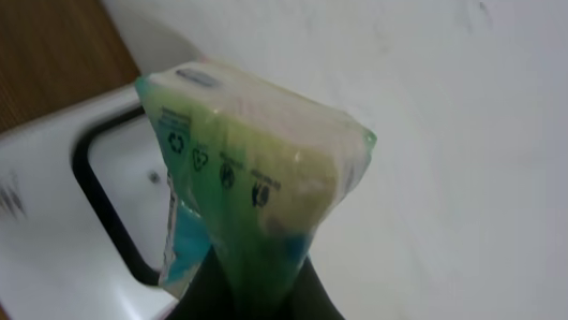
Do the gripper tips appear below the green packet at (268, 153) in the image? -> Yes
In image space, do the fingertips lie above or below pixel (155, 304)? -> Above
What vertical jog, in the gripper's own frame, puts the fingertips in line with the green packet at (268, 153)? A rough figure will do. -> Up by 4 centimetres
